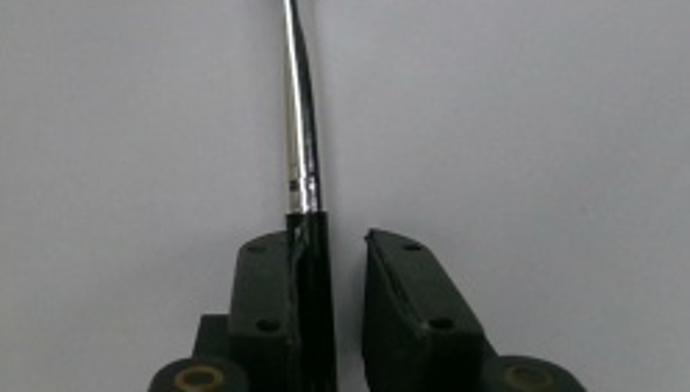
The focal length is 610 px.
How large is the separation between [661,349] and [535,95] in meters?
0.051

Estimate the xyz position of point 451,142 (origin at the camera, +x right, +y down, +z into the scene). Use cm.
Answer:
(1.9, -0.9, 11.6)

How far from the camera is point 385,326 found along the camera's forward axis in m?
0.084

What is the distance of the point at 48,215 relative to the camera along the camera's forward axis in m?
0.106

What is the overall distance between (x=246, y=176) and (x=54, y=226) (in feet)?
0.121

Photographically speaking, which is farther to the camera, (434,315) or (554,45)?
(554,45)

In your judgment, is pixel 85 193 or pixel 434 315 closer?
pixel 434 315

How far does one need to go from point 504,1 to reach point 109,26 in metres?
0.074

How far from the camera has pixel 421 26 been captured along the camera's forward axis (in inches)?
4.63

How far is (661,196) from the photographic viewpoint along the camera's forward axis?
0.118 metres

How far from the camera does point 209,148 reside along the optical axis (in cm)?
11.1

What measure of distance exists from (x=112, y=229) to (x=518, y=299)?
0.076 m

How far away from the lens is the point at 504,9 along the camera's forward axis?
0.119 m

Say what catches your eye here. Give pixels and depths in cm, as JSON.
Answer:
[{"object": "brush", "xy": [302, 112], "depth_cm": 11.3}]

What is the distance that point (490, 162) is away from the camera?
4.56 inches

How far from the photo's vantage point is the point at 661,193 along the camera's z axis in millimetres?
118

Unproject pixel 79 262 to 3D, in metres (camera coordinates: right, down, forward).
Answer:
(-0.049, 0.012, 0.106)

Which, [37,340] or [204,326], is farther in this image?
[37,340]
